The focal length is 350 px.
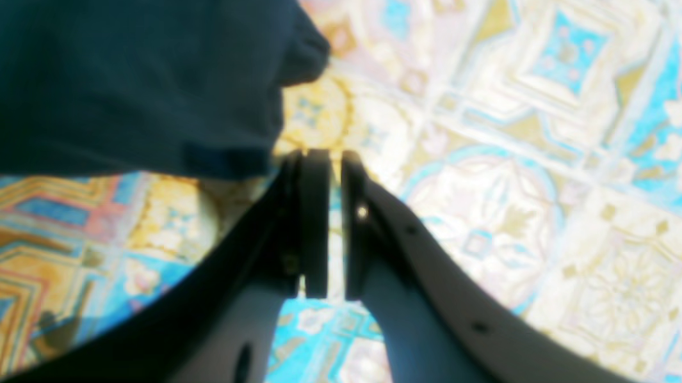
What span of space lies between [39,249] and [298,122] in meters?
0.108

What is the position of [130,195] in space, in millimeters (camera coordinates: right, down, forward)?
(-79, 1, 128)

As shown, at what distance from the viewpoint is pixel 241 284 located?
66 millimetres

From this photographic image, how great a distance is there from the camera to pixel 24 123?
0.117m

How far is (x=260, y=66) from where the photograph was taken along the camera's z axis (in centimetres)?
11.7

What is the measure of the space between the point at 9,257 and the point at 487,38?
20.2 centimetres

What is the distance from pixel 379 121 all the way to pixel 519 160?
66 millimetres

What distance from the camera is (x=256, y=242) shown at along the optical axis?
3.07 inches

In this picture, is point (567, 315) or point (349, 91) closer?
point (349, 91)

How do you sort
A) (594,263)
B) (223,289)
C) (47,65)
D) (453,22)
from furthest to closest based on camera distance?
1. (594,263)
2. (453,22)
3. (47,65)
4. (223,289)

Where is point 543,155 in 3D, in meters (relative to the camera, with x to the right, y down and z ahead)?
(0.089, -0.016, 0.158)

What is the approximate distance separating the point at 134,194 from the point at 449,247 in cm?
13.0

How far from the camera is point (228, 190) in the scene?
13.4 cm

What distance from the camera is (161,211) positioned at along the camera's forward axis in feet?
0.432

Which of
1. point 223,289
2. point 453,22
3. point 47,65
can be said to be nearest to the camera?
point 223,289

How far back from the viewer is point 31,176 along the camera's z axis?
0.397 feet

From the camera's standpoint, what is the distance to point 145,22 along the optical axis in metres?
0.119

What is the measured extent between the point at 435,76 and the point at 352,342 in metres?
0.118

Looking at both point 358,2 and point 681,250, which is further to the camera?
point 681,250

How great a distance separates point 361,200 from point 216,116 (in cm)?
6.2

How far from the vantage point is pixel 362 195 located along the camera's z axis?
0.312 ft

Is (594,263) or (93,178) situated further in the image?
(594,263)

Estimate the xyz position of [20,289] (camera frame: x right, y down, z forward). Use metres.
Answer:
(-0.121, 0.037, 0.126)
